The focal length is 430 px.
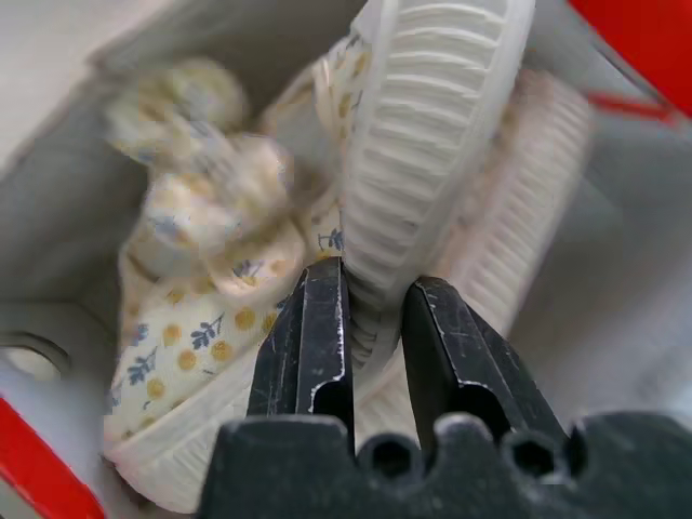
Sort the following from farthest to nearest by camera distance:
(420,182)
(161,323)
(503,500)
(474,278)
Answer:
(161,323) > (474,278) > (420,182) > (503,500)

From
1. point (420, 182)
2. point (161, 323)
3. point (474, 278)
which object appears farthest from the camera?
point (161, 323)

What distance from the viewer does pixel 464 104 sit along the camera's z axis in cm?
7.2

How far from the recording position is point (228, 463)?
0.171 ft

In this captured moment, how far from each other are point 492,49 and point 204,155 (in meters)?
0.100

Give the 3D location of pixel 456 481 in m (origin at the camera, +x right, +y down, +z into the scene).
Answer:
(0.014, 0.026, 0.050)

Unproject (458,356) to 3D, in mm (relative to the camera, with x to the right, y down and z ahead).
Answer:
(19, 15, 68)

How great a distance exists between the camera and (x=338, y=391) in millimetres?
62

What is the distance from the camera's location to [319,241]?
0.126 m

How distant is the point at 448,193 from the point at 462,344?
1.04 inches

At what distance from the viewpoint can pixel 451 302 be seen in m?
0.078

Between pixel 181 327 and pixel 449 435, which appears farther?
pixel 181 327

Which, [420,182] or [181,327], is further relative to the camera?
[181,327]

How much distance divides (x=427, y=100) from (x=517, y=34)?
19 mm

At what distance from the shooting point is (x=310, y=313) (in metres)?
0.073

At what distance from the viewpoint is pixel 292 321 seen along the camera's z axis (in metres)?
0.073

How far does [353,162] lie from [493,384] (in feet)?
0.153

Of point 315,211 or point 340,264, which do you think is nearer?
point 340,264

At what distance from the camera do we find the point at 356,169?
81mm

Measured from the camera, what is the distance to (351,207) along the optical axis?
0.084m

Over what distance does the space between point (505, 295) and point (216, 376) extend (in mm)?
89

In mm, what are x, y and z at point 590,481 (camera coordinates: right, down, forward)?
(29, 26, 49)

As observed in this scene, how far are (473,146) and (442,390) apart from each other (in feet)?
0.136
